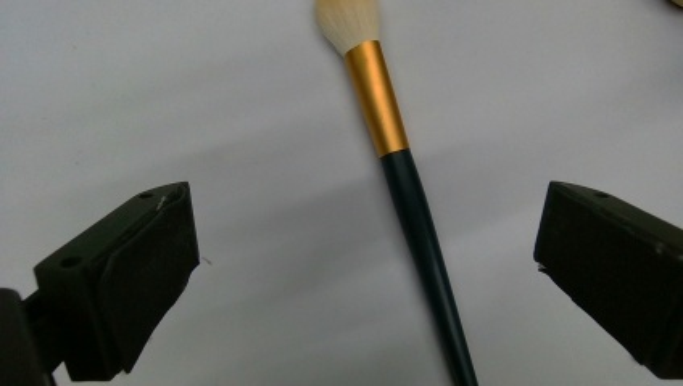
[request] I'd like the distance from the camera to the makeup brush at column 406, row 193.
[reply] ~13.4 cm
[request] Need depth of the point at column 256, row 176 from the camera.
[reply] ~14.3 cm
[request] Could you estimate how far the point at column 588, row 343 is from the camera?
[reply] ~14.1 cm
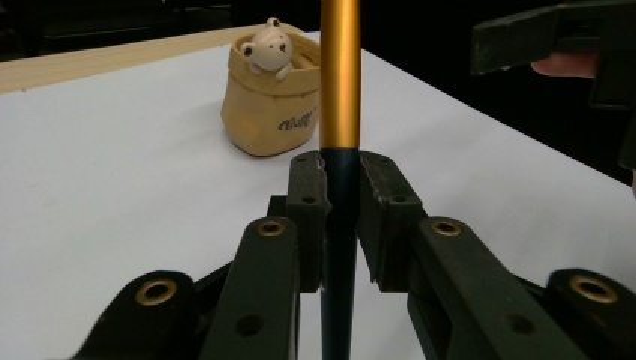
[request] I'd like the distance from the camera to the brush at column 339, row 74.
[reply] ~8.7 cm
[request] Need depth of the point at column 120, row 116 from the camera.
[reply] ~27.8 cm
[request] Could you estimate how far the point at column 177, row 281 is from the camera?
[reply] ~6.1 cm
